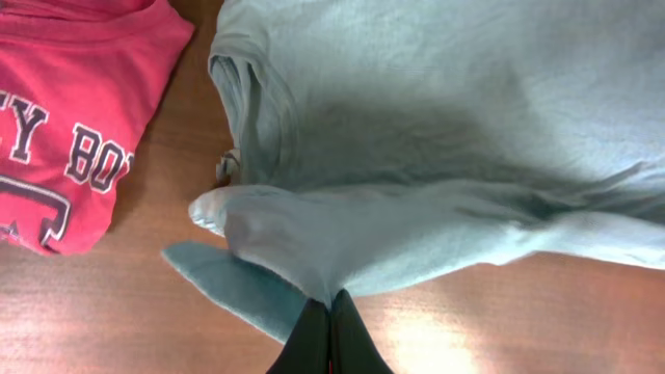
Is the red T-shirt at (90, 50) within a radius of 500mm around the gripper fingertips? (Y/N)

Y

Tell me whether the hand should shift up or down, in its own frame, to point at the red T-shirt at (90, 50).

up

